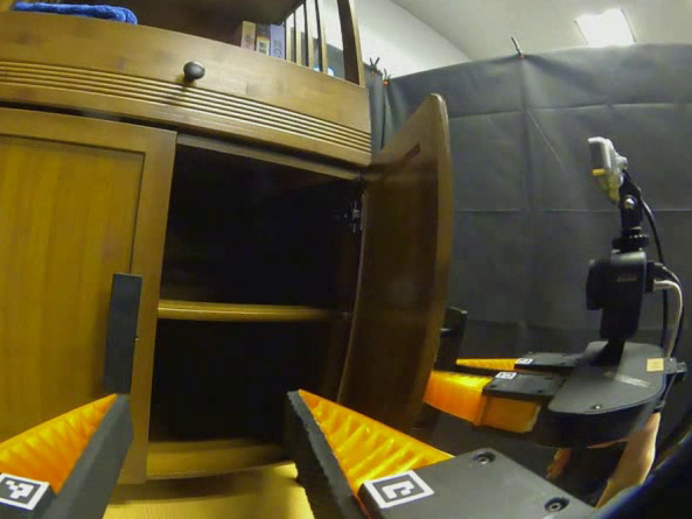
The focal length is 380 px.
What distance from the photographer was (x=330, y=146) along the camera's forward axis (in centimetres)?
49.5

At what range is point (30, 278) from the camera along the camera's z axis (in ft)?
0.917

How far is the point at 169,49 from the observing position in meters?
0.355

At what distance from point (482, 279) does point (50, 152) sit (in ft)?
3.654

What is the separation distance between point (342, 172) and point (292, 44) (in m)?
0.516

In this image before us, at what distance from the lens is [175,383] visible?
2.509 feet

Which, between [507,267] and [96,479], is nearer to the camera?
[96,479]

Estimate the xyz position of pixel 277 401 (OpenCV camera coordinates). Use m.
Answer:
(-0.112, 0.316, 0.677)

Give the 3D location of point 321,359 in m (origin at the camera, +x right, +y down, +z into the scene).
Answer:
(-0.030, 0.178, 0.573)

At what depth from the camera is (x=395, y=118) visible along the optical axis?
4.640 ft

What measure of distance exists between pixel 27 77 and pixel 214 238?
0.567 meters

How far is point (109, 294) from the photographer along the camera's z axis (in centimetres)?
33.4

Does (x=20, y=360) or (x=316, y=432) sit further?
(x=20, y=360)

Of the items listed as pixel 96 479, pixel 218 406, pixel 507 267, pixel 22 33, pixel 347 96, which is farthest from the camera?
pixel 507 267

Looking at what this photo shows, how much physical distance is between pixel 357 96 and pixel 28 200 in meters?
0.486

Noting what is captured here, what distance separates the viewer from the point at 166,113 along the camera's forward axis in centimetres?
35.5

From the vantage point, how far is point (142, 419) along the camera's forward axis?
36.4cm
